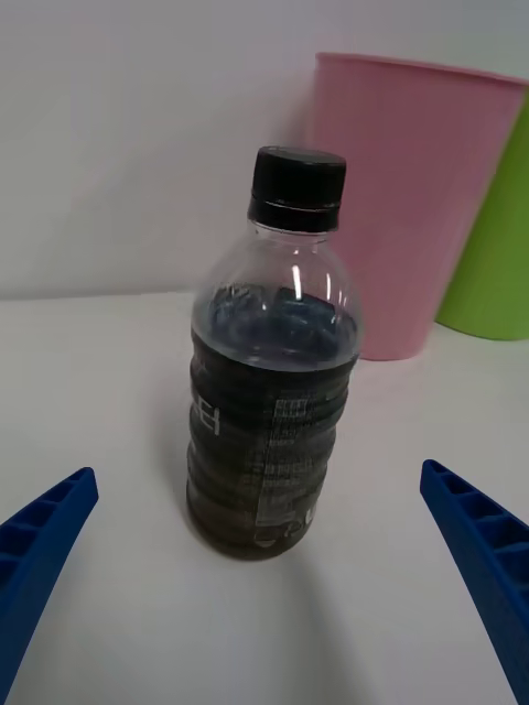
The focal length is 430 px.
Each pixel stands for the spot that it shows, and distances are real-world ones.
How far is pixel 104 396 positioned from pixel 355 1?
15.43 inches

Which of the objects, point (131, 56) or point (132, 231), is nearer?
point (131, 56)

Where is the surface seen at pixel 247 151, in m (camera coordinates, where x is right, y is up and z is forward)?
(-0.015, 0.192, 0.406)

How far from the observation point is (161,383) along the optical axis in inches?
12.74

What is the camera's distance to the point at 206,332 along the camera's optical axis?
0.155 meters

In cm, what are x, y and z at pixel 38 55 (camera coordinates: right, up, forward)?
(-16.7, 22.3, 32.0)

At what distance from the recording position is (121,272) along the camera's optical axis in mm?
427

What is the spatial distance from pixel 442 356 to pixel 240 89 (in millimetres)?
303

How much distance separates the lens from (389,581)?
8.22 inches

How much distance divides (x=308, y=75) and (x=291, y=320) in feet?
1.121

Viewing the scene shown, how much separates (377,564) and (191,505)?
0.323 ft

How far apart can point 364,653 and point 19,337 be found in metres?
0.329

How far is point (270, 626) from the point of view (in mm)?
186

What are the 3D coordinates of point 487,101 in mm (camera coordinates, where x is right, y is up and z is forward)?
(143, 162, 274)

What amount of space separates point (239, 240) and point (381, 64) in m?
0.215

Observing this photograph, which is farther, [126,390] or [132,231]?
[132,231]

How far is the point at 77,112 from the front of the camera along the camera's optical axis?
13.61 inches

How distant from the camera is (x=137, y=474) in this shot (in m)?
0.248

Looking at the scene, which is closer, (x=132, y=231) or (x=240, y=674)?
(x=240, y=674)

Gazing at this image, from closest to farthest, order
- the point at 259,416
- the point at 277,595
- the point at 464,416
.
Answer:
the point at 259,416
the point at 277,595
the point at 464,416

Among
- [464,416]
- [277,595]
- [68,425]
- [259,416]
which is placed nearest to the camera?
[259,416]

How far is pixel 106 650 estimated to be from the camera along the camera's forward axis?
171 millimetres

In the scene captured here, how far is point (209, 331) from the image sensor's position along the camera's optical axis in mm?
155
